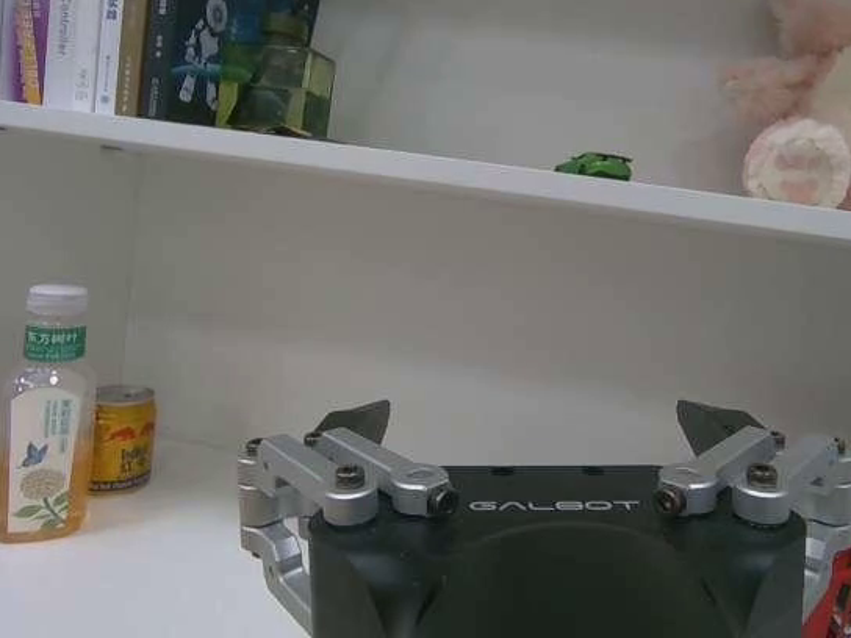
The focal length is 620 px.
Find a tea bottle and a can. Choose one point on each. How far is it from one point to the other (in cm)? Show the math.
Tea bottle: pixel (39, 410), depth ≈ 47.6 cm
Can: pixel (124, 437), depth ≈ 56.7 cm
Offset across the image ≈ 4.7 cm
Depth offset = 56.7 - 47.6 = 9.1 cm
Total distance = sqrt(offset across the image^2 + depth offset^2) = sqrt(4.7^2 + 9.1^2) = 10.2 cm
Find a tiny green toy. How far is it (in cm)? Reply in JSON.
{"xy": [593, 166], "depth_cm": 45.2}
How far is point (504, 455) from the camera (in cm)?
67.1
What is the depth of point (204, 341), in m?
0.70
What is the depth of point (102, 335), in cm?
67.8
